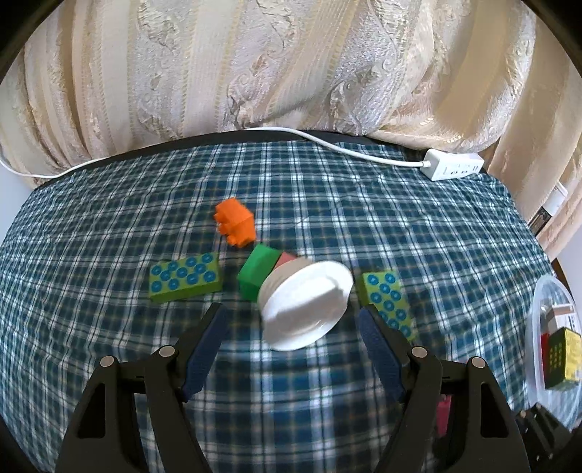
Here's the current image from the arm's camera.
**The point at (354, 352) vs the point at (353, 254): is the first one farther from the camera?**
No

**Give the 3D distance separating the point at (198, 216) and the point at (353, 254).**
About 159 millimeters apart.

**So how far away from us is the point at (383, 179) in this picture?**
Depth: 281 millimeters.

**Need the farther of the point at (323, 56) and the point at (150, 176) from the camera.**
The point at (150, 176) is the farther one.

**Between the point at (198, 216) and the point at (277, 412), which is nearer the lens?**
the point at (277, 412)

